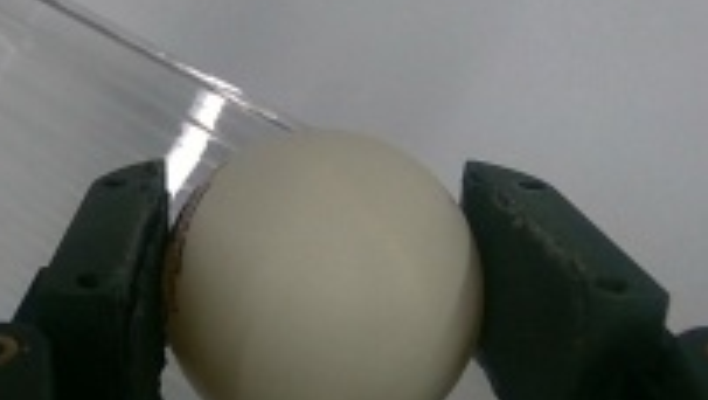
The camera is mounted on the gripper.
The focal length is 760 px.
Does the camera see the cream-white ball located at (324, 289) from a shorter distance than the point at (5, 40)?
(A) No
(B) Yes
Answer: B
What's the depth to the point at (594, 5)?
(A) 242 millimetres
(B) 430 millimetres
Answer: A
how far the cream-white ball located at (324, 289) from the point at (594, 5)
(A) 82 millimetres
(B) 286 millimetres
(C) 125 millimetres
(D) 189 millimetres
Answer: D
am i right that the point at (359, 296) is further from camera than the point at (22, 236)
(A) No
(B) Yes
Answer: A
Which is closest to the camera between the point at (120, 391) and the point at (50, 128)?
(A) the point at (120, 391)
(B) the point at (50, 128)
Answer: A
